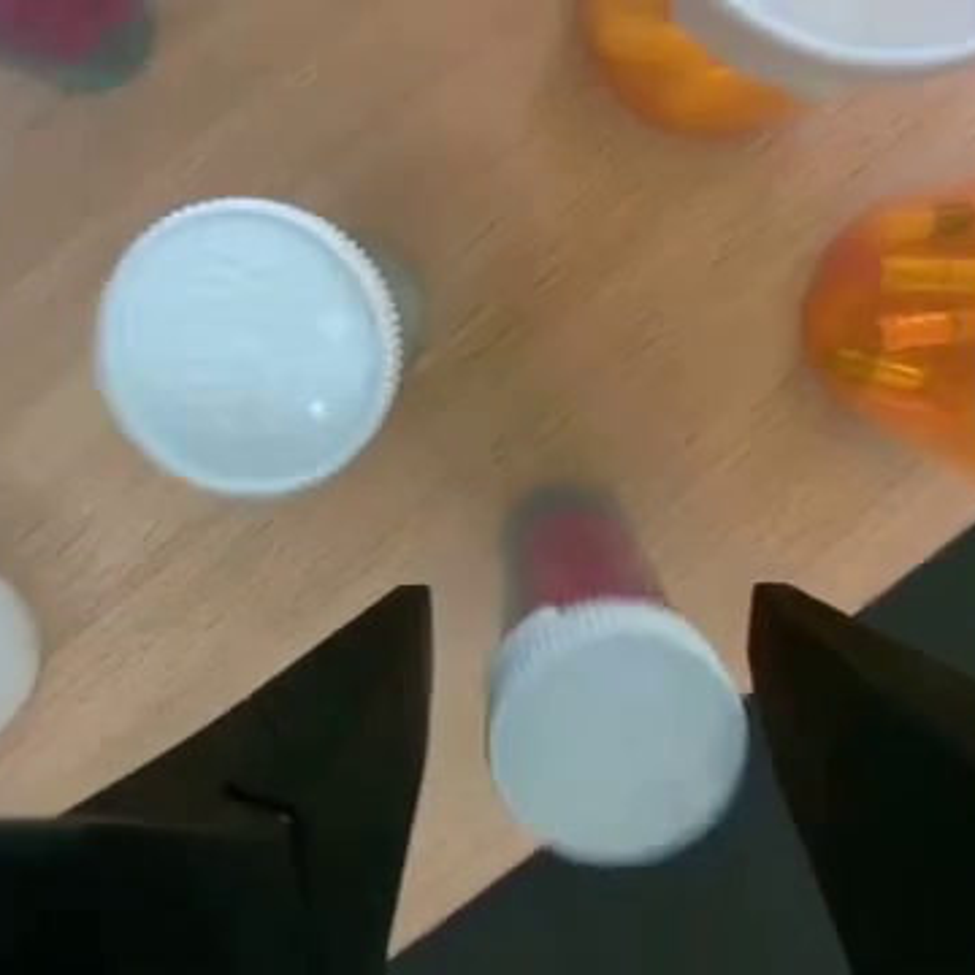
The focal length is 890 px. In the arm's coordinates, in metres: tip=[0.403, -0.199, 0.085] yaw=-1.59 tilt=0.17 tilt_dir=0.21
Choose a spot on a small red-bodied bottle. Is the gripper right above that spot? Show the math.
Small red-bodied bottle: at (602, 710)
Where the gripper would land: (610, 639)
Offset right in the image ≈ -0.002 m
Offset up in the image ≈ 0.001 m
Image right, in the arm's axes = (cos(yaw), sin(yaw)) = (cos(-1.59), sin(-1.59)) = (-0.019, -1.000)
Image up, in the arm's axes = (-sin(yaw), cos(yaw)) = (1.000, -0.019)
Move = offset right × image right + offset up × image up = -0.002 × (-0.019, -1.000) + 0.001 × (1.000, -0.019) = (0.001, 0.002) m
Goal = tip + move = (0.403, -0.199) + (0.001, 0.002) = (0.404, -0.197) m
Length of the move = √(0.001² + 0.002²) = 0.002 m
Lined up (within 0.02 m)? 0.002 < 0.02, so yes
